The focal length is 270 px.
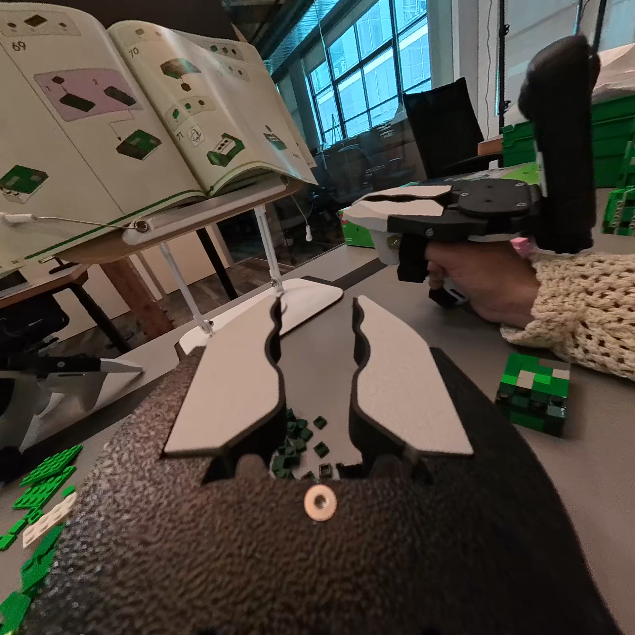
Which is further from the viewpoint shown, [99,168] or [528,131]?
[528,131]

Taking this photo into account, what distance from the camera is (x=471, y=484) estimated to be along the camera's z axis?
0.056 m

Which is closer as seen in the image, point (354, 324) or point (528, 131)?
point (354, 324)

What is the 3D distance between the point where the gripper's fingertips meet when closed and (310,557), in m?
0.112

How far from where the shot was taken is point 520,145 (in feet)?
1.766

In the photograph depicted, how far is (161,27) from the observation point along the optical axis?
278 mm

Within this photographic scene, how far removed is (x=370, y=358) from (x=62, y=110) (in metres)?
0.327

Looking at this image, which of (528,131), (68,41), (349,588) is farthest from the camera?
(528,131)

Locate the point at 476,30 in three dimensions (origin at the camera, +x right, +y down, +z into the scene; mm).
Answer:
(1841, -3330, 3093)

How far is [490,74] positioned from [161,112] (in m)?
4.557

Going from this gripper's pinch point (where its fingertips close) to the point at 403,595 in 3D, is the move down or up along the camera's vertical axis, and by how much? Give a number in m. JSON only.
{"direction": "down", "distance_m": 0.050}

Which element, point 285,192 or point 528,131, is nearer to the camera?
point 285,192

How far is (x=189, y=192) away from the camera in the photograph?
0.271m

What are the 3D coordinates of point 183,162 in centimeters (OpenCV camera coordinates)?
(-14.1, -16.2, 27.9)

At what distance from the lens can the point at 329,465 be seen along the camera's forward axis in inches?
6.78

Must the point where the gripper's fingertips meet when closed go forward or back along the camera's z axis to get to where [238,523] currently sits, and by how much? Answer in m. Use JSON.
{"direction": "back", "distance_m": 0.097}

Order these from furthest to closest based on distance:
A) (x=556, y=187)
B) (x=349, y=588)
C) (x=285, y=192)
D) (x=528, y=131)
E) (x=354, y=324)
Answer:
(x=528, y=131)
(x=285, y=192)
(x=556, y=187)
(x=354, y=324)
(x=349, y=588)

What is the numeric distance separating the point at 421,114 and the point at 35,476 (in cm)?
158.2

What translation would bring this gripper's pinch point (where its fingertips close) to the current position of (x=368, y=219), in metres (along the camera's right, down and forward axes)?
(0.046, -0.078, 0.093)

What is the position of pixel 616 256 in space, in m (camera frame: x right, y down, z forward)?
(0.197, -0.040, 0.175)

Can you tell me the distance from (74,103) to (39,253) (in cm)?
13.2

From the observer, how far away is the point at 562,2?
2.676 metres

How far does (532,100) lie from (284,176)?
0.890 ft

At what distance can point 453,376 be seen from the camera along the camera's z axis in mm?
82

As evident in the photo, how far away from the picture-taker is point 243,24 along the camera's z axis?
3.829 m

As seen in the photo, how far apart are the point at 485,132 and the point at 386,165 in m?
1.293

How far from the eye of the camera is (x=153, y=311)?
2.155 metres
